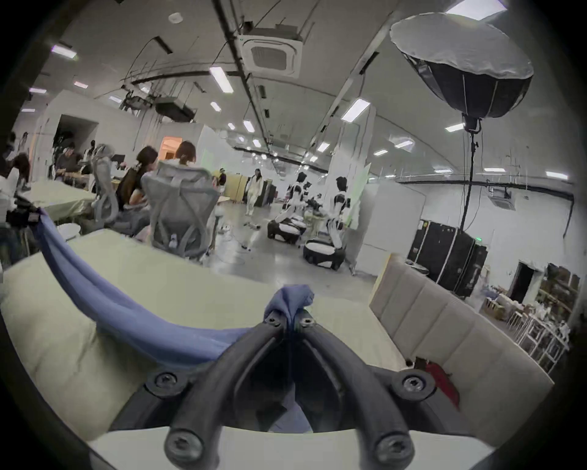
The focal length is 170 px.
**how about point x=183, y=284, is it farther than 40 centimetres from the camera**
yes

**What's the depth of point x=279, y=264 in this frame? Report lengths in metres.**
2.501 metres

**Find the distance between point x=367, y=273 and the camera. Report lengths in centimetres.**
293.9 centimetres

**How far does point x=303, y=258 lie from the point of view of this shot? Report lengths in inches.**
119.9 inches

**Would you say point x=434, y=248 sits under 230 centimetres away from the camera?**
no

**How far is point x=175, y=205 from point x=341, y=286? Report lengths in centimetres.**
219.9 centimetres

